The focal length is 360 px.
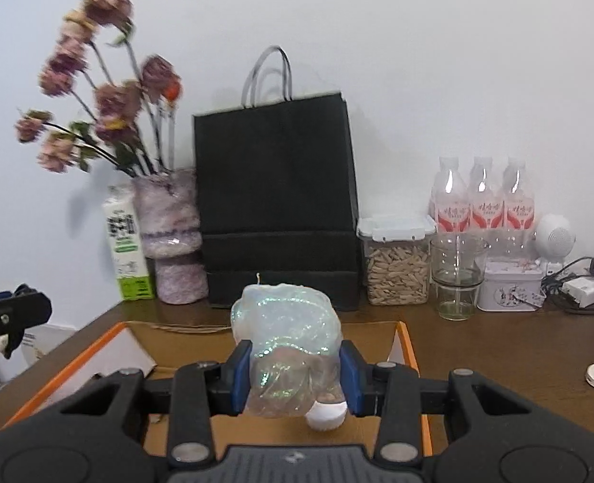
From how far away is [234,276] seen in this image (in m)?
0.580

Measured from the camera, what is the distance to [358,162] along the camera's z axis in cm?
60.0

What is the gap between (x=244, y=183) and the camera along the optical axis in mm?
545

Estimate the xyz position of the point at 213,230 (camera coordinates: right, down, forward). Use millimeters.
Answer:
(-136, -18, 573)

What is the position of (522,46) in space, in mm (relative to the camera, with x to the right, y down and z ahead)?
(399, -358, 468)

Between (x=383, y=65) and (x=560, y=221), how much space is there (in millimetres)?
405

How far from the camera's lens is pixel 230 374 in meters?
0.099

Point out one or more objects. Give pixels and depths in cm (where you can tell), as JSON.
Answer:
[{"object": "iridescent shimmery wrapped candle", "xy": [286, 335], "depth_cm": 13.0}, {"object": "glass", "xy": [456, 280]}, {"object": "black paper bag", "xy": [277, 201], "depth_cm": 53.6}, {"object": "seed jar", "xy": [396, 265], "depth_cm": 51.8}, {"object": "white cap", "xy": [326, 416], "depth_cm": 29.2}, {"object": "orange-rimmed box", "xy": [405, 345], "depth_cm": 29.5}]

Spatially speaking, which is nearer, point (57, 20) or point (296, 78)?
point (296, 78)

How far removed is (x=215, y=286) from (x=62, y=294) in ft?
2.045

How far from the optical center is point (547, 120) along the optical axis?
492mm

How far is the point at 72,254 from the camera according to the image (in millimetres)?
820

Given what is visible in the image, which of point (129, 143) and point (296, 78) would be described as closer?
point (129, 143)

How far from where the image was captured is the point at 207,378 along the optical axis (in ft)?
0.305

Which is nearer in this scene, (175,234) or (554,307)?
(554,307)

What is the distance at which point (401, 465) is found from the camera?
0.051 meters

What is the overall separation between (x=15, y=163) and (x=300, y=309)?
3.658 ft

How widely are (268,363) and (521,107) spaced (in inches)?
24.49
